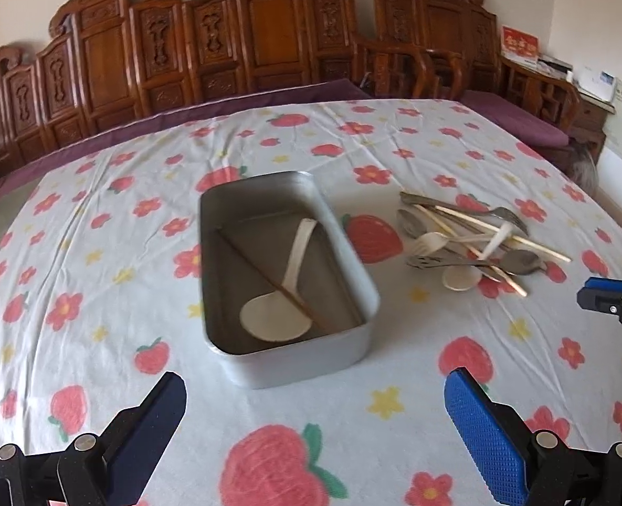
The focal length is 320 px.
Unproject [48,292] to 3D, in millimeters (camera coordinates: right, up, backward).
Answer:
(-327, -39, -301)

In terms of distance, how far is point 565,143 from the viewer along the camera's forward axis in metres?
0.938

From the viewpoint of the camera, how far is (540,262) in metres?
0.312

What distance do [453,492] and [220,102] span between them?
128.1 cm

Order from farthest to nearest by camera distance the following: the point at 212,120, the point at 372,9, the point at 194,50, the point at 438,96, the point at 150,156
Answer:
the point at 372,9 > the point at 194,50 > the point at 438,96 > the point at 212,120 > the point at 150,156

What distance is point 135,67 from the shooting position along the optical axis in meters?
1.013

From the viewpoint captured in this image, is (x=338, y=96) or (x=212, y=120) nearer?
(x=212, y=120)

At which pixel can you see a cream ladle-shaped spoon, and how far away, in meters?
(283, 303), 0.258 meters

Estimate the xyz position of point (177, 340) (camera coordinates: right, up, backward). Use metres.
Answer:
(-0.116, -0.074, -0.256)

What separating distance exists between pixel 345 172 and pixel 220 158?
0.204 metres

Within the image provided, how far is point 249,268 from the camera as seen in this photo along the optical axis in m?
0.315

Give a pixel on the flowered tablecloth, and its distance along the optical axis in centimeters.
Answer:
(70, 261), 33.9 centimeters

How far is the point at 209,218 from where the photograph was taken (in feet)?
1.093

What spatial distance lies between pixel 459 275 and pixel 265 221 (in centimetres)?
21.8

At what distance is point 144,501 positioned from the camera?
15.5 centimetres

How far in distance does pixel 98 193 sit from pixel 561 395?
0.676 m

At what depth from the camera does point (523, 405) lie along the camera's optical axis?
19.7 cm

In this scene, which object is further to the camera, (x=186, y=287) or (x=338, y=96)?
(x=338, y=96)

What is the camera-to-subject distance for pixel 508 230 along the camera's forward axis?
330 millimetres
